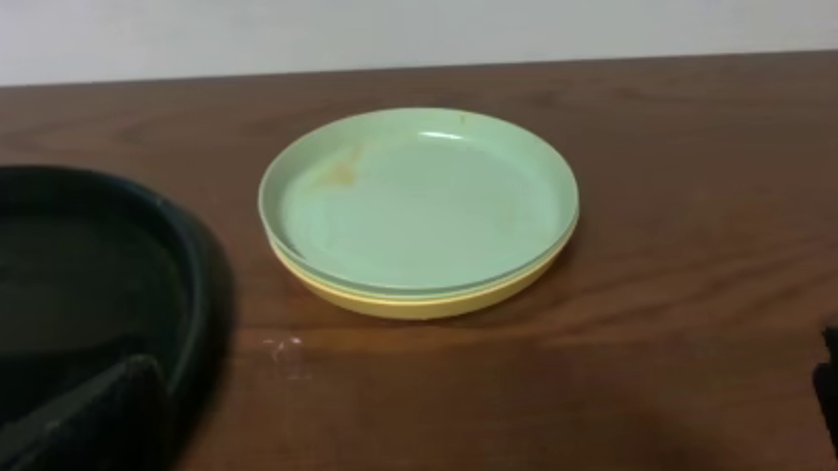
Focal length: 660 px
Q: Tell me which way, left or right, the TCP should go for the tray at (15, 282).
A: Easy: left.
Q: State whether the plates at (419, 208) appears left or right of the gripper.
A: The answer is left.
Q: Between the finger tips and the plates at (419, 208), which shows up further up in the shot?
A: In the shot, the plates at (419, 208) appears further up.
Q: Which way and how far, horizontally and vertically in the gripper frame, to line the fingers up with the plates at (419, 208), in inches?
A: Shift 1.5in left and 5.0in down.
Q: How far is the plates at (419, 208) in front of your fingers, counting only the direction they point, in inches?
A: I'd say 11.2in.
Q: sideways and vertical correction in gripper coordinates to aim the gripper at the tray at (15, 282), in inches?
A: Move 10.0in left and 5.5in down.
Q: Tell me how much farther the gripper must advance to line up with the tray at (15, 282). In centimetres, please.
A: Estimated 22.4cm.
